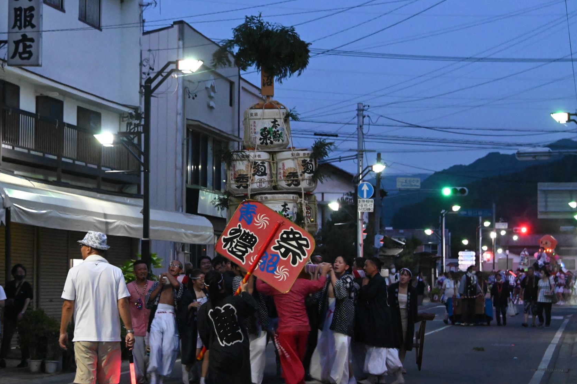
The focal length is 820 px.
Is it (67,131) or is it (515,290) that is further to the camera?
(515,290)

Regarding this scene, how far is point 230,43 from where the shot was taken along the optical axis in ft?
50.7

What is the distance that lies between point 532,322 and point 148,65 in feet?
50.0

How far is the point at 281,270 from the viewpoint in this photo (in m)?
10.2

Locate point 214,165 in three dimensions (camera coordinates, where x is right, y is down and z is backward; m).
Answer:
(-3.00, -1.08, -33.19)

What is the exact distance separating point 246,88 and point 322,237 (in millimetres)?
8061

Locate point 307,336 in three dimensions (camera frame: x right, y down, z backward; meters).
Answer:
(0.27, 2.02, -11.40)

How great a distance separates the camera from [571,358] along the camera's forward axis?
54.5ft

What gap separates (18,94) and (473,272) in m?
14.7

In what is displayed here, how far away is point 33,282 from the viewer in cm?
2007

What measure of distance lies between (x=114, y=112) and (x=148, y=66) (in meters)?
3.34

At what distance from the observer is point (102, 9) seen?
24.4 metres

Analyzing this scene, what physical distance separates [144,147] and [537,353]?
9.83 metres

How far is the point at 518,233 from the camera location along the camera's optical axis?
66.6 m

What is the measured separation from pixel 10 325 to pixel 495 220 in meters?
68.8

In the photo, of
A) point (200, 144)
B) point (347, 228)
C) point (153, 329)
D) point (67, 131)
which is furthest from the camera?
point (347, 228)

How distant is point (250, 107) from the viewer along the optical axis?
1566 cm

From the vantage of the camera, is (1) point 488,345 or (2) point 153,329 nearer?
(2) point 153,329

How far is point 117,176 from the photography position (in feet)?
81.0

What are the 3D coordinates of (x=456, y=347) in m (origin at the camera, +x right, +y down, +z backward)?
(3.85, 3.57, -18.80)

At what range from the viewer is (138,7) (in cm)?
2561

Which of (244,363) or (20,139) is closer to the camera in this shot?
(244,363)

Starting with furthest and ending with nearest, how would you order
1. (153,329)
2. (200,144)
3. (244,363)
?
(200,144), (153,329), (244,363)
